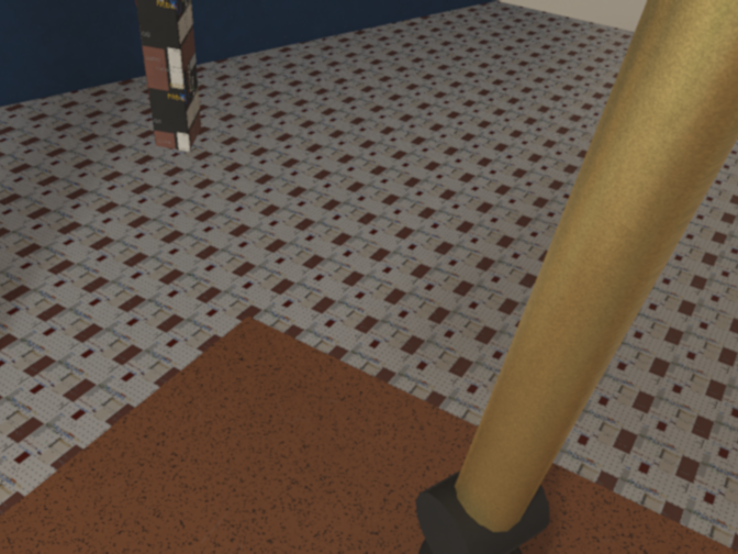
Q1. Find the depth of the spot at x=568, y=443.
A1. Approximately 1.75 m.

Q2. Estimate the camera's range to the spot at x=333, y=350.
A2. Approximately 2.00 m.

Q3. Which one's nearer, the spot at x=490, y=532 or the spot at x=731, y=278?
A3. The spot at x=490, y=532.

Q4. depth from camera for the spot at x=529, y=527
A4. Approximately 0.44 m.

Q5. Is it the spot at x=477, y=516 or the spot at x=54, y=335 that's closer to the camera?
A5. The spot at x=477, y=516.

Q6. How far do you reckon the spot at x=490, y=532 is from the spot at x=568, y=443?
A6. Approximately 1.41 m.

